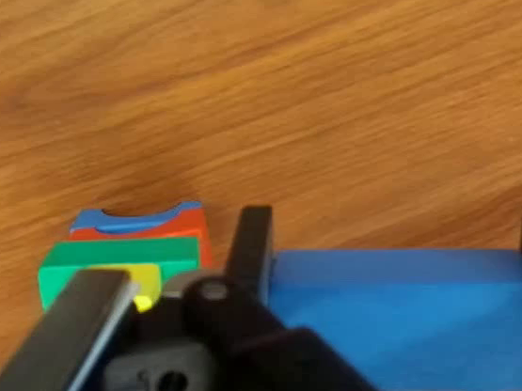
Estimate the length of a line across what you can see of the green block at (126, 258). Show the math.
True size ~ 6.2 cm
Opposite edges: (38, 279), (198, 242)
Size in pixels = sqrt((198 - 38)**2 + (279 - 242)**2) = 164 px
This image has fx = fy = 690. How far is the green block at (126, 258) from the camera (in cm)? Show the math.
Distance = focal length * true size / size in pixels = 690 * 6.2 / 164 = 26.1 cm
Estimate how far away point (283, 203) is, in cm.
35.3
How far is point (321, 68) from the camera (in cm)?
33.6
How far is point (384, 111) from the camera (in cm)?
34.4
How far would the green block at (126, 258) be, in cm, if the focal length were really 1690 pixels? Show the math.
Distance = focal length * true size / size in pixels = 1690 * 6.2 / 164 = 63.9 cm
